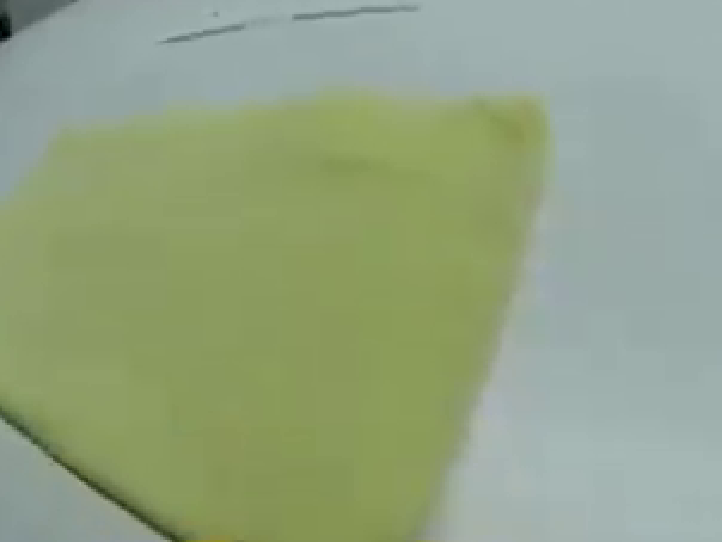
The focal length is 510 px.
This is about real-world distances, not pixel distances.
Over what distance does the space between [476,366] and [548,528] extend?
57 mm

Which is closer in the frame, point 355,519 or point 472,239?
point 355,519

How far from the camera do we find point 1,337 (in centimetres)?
22.7

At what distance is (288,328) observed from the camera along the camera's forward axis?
182mm

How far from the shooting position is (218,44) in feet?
1.36

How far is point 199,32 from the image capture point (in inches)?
17.92

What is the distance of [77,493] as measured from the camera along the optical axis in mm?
157

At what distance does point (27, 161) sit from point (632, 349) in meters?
0.48

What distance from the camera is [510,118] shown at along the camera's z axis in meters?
0.23

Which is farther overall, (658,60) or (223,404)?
(658,60)

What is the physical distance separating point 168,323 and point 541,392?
0.477ft

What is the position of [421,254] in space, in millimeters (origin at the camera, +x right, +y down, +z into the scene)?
(23, -6, 190)

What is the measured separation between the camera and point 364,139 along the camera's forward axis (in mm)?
247

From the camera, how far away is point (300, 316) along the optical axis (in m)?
0.18

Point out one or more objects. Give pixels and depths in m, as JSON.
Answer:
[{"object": "garment", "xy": [259, 297], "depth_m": 0.195}]

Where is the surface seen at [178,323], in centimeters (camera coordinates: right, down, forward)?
(-7.4, 2.1, 19.7)

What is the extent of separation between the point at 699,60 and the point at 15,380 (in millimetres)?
412
